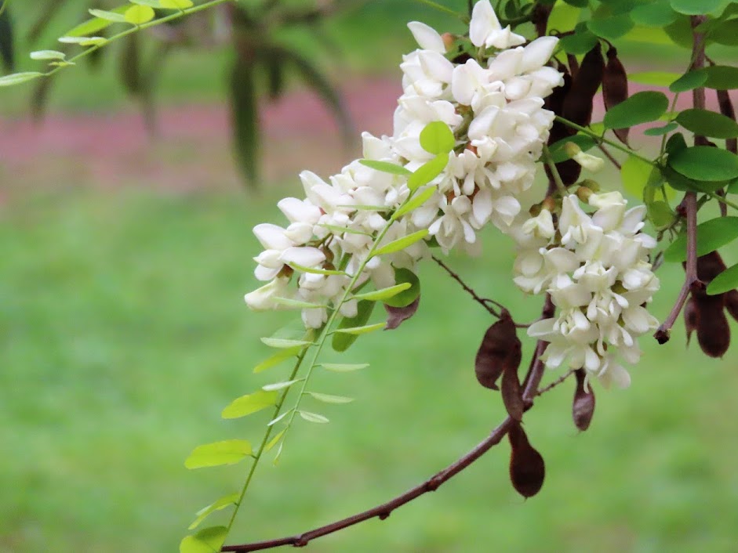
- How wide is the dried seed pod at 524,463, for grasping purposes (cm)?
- roughly 1.2 centimetres
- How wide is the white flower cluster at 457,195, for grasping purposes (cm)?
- roughly 5.1 centimetres
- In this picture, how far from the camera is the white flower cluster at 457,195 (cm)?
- 51.8 centimetres.
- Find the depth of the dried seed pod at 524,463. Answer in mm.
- 586 millimetres, roughly.
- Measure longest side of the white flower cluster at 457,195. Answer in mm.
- It comes to about 132 millimetres.
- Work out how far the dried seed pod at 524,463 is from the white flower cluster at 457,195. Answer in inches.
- That's roughly 4.8 inches.
